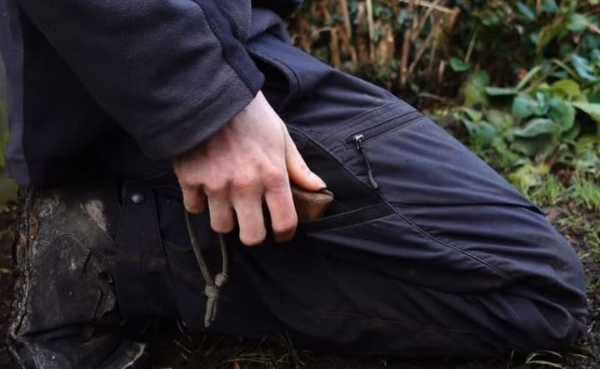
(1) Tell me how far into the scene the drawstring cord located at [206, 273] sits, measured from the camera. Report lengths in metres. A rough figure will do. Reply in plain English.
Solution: 1.3 m.
